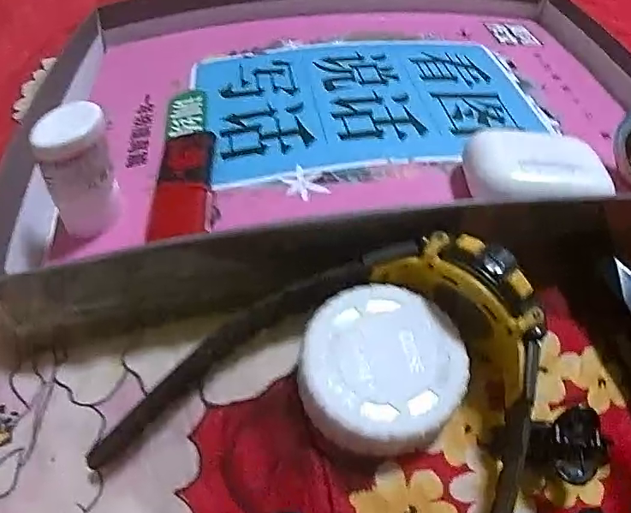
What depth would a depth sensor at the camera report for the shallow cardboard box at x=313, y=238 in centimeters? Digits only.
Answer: 16
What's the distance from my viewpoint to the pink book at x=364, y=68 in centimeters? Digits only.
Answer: 27
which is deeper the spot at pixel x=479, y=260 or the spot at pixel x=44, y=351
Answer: spot at pixel x=44, y=351
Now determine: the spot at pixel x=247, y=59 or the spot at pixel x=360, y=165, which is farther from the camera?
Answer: spot at pixel x=247, y=59
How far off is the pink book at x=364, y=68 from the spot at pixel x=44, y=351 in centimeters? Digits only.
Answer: 20
